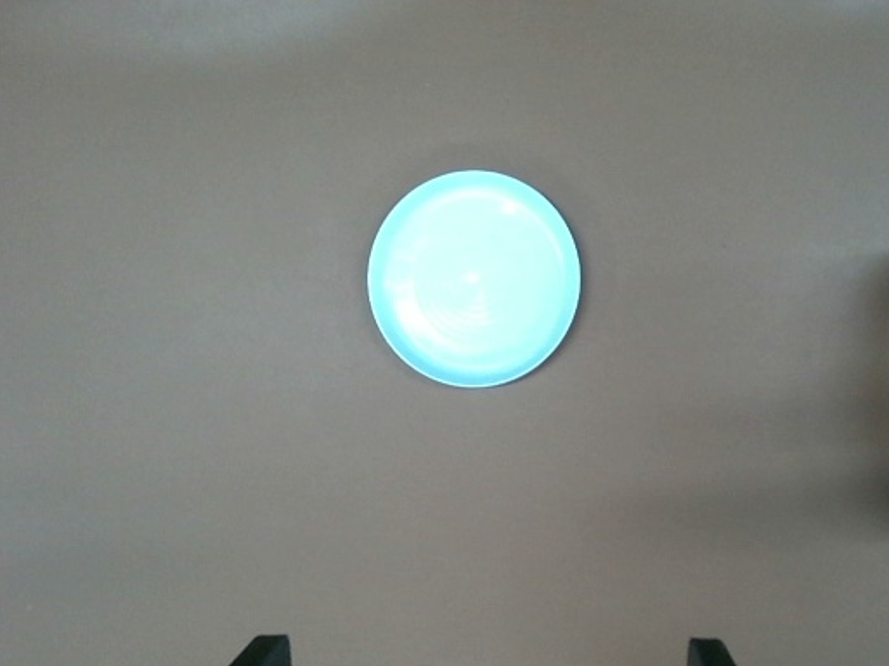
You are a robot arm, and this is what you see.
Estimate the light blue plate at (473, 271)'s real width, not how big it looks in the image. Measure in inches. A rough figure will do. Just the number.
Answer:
7
